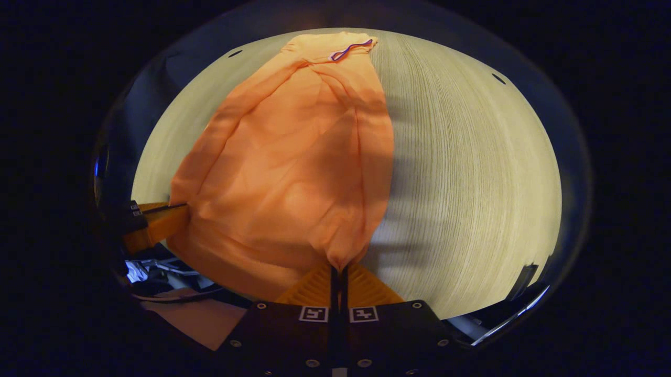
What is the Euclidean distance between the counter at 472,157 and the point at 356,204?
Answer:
16.6 cm
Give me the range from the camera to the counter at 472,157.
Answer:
15.6 cm
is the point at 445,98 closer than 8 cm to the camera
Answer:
no
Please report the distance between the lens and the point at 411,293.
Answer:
14.3 cm
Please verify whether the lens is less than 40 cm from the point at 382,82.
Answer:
yes
